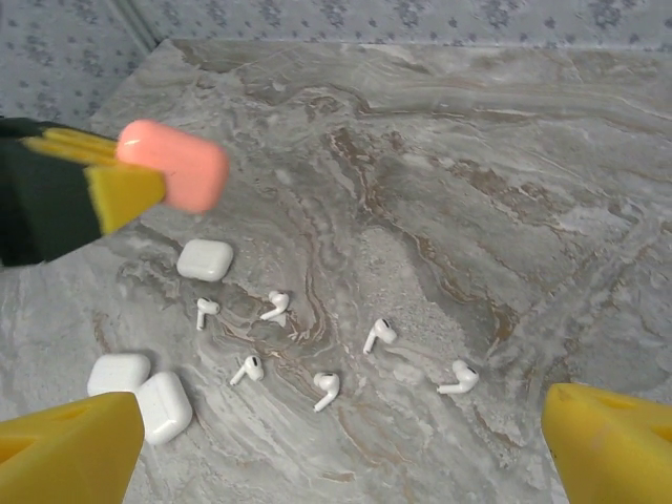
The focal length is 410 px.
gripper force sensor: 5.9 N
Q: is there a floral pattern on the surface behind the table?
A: yes, the backdrop has a small bluish floral pattern on it.
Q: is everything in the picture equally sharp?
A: no, the dark and yellow gripper at upper left and what it's holding look blurry, while the tabletop is clearer.
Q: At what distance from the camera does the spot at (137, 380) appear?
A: 37.8 centimetres
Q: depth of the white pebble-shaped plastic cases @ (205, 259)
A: 42.8 centimetres
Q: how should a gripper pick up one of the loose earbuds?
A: pinch it gently and lift it slowly, since it's small and smooth and could slip away.
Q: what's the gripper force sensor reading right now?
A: it's reading 5.9 N.
